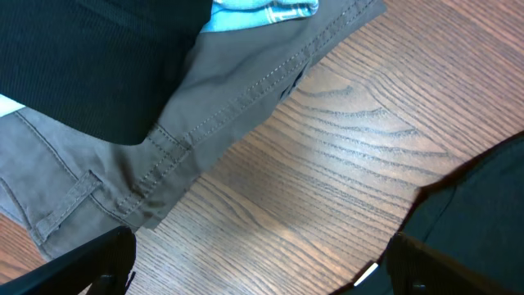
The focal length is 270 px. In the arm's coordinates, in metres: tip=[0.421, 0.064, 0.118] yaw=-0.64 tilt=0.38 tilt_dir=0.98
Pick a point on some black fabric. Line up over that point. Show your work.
Black fabric: pixel (93, 52)
Going straight down, the gripper lands at: (265, 178)
Error right in the image: about -0.072 m
Error up in the image: about 0.072 m
Image right, in the arm's axes = (cos(yaw), sin(yaw)) = (cos(-0.64), sin(-0.64)) = (0.802, -0.597)
Image up, in the arm's axes = (-sin(yaw), cos(yaw)) = (0.597, 0.802)
Move = error right * image right + error up * image up = -0.072 * (0.802, -0.597) + 0.072 * (0.597, 0.802) = (-0.015, 0.101) m
New position = tip + move = (0.421, 0.064) + (-0.015, 0.101) = (0.406, 0.165) m
Distance to move = sqrt((-0.015)^2 + 0.101^2) = 0.102 m
Already lined up (within 0.02 m)? 0.102 >= 0.02, so no
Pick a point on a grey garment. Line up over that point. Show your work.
Grey garment: pixel (84, 185)
Going straight down, the gripper lands at: (265, 178)
Error right in the image: about -0.101 m
Error up in the image: about 0.007 m (measured in the arm's xy plane; from this camera angle, the point appears below the landing spot)
Image right, in the arm's axes = (cos(yaw), sin(yaw)) = (cos(-0.64), sin(-0.64)) = (0.802, -0.597)
Image up, in the arm's axes = (-sin(yaw), cos(yaw)) = (0.597, 0.802)
Move = error right * image right + error up * image up = -0.101 * (0.802, -0.597) + 0.007 * (0.597, 0.802) = (-0.077, 0.066) m
New position = tip + move = (0.421, 0.064) + (-0.077, 0.066) = (0.344, 0.130) m
Distance to move = sqrt((-0.077)^2 + 0.066^2) = 0.101 m
Already lined up (within 0.02 m)? 0.101 >= 0.02, so no
